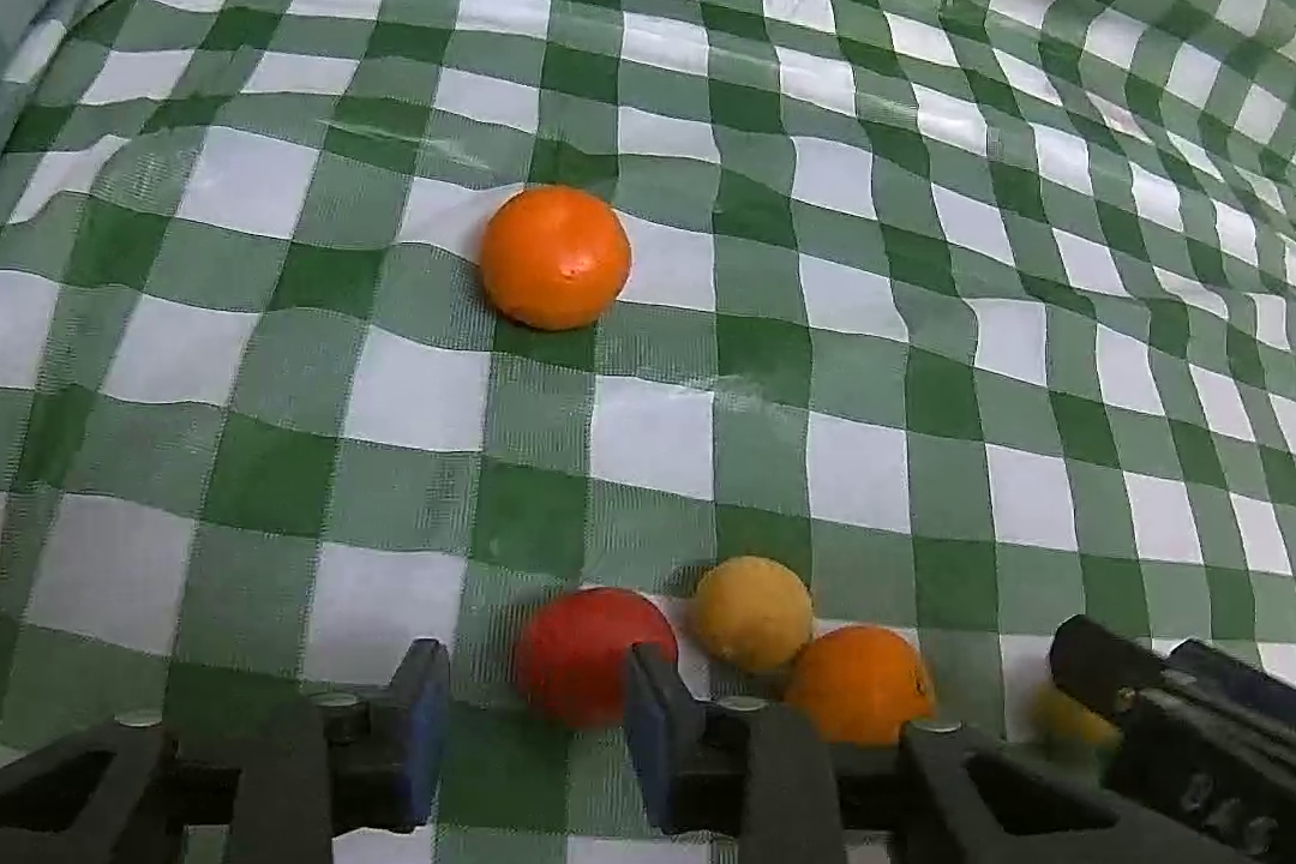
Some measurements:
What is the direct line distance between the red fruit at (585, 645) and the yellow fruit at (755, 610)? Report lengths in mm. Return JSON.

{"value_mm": 43}

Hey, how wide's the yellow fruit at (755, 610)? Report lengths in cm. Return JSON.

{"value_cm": 3}

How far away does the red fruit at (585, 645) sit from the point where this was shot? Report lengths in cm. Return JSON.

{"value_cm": 18}

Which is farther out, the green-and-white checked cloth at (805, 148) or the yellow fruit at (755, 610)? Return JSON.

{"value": "green-and-white checked cloth"}

